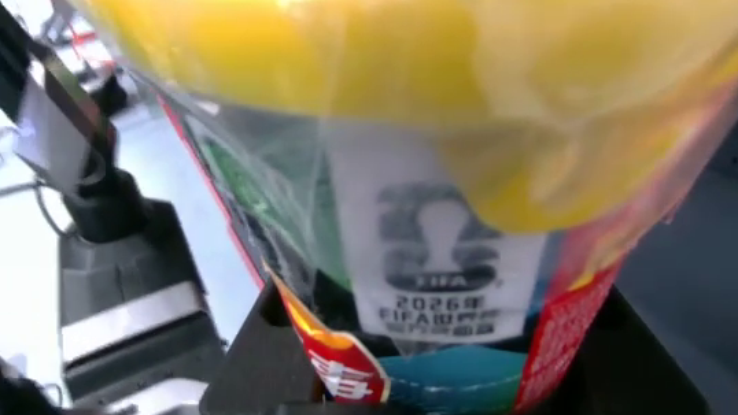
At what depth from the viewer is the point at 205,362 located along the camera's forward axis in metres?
0.46

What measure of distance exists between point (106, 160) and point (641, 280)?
54.6 centimetres

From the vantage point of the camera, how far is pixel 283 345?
85 millimetres

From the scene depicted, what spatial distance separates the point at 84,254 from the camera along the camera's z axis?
1.819ft

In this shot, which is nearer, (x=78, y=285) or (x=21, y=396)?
(x=21, y=396)

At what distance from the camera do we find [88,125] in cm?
49.6

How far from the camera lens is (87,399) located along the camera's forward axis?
0.43m

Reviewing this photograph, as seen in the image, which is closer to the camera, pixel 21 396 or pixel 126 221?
pixel 21 396

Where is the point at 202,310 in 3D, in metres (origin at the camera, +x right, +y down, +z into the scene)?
(-0.177, 0.111, 0.487)

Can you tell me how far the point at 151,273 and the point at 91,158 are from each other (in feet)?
0.47

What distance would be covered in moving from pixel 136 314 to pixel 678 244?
50.2cm

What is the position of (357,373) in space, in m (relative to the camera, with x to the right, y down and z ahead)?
(-0.002, 0.025, 0.068)

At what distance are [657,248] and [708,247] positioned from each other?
3.3cm

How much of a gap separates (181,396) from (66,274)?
0.766ft

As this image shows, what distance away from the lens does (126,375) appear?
45.1 centimetres

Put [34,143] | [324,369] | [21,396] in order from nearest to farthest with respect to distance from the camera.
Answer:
[324,369] → [21,396] → [34,143]

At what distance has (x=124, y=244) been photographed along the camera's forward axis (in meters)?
0.56

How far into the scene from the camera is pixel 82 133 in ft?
1.61

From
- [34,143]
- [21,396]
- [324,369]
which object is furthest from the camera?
[34,143]

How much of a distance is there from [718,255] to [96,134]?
59.1 centimetres

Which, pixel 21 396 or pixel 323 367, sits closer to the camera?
pixel 323 367

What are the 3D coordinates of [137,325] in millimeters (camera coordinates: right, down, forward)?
(-237, 122, 472)

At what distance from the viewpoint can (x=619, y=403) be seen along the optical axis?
69 mm
